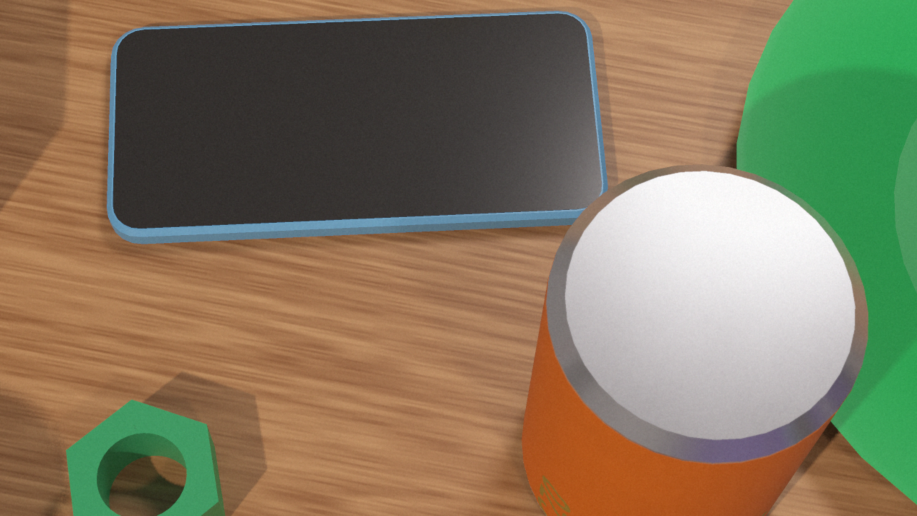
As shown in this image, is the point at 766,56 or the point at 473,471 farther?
the point at 766,56

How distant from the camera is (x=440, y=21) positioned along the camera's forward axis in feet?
1.76

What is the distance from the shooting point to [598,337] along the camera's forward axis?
15.12 inches

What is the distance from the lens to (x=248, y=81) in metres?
0.53

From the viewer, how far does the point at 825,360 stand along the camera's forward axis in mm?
383

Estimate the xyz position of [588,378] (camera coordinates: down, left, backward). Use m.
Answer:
(0.027, -0.029, -0.381)

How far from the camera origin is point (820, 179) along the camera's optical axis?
1.679 ft

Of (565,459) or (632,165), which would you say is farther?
(632,165)

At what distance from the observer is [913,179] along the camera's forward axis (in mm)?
521

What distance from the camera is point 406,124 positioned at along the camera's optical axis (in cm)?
52.1

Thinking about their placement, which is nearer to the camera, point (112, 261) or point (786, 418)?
point (786, 418)

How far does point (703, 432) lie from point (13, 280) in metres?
0.23

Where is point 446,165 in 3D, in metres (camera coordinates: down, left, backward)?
(-0.028, 0.004, -0.515)

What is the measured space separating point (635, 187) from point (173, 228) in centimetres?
16.4

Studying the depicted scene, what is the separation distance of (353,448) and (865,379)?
146 mm

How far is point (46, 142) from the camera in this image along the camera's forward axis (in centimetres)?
52.5

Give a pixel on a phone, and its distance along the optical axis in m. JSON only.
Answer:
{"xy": [353, 127], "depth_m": 0.520}

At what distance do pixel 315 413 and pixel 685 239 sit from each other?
0.14m
